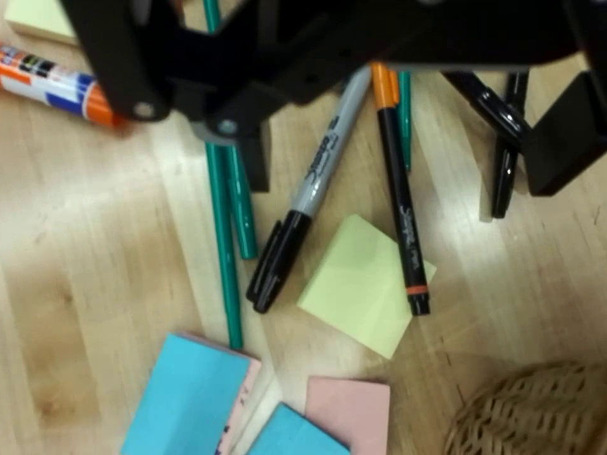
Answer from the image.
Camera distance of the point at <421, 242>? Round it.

24 centimetres.

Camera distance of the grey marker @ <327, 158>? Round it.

23 centimetres.

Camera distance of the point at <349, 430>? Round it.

23 centimetres.

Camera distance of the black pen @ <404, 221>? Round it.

23 centimetres.

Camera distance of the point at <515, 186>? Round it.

25 centimetres.

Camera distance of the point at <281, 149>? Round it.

24 centimetres.

